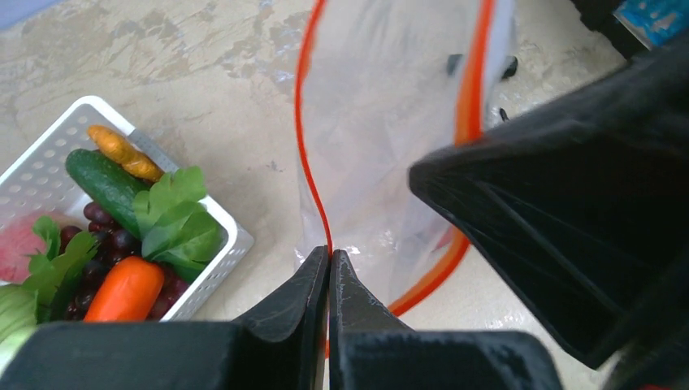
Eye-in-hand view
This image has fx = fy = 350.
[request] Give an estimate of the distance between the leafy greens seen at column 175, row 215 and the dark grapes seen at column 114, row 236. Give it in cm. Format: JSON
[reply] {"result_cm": 7.6}
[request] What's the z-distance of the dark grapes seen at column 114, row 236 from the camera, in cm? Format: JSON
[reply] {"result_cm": 32.8}
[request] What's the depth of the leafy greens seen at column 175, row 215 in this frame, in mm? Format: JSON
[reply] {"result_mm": 307}
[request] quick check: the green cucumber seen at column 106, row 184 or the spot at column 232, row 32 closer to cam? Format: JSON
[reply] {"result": "green cucumber seen at column 106, row 184"}
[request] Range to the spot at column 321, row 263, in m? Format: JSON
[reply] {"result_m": 0.119}
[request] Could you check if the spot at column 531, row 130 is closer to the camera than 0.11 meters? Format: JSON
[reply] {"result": true}
